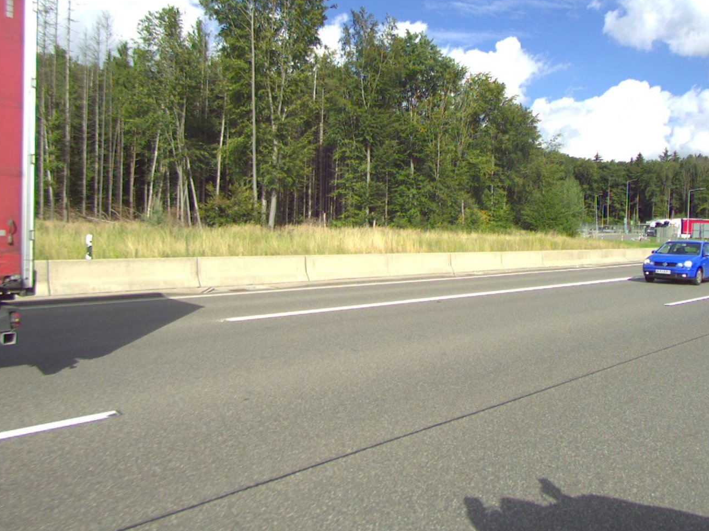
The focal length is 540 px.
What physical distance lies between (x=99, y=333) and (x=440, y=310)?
6007mm

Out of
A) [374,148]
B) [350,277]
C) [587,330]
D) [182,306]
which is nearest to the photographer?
[587,330]

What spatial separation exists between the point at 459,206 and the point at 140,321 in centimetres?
5608

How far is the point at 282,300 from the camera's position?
1205 cm

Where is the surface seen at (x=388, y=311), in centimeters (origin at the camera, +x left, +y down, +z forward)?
(-66, 84, 1056)

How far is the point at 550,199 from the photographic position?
232 feet

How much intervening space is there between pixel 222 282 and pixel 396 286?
4.84 m

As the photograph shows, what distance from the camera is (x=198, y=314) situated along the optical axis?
9.97 meters

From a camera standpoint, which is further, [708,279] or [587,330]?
[708,279]

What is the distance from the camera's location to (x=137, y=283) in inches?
522

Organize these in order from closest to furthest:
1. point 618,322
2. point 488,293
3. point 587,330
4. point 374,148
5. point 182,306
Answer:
point 587,330, point 618,322, point 182,306, point 488,293, point 374,148

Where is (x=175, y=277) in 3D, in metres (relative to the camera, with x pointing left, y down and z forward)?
(4.57, 0.30, 13.91)

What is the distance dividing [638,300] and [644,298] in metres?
0.50

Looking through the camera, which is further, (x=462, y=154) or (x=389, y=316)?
(x=462, y=154)

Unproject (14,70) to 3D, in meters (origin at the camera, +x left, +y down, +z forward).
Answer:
(3.12, -1.72, 4.89)

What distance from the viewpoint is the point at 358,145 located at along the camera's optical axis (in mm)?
56594

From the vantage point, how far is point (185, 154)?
178 feet

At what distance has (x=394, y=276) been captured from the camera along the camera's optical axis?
1814 cm

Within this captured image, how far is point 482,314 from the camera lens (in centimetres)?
1025

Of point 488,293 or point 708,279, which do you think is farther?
point 708,279

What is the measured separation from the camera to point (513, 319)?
961 cm

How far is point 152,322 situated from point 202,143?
5385cm

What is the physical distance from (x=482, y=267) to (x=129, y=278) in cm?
1403
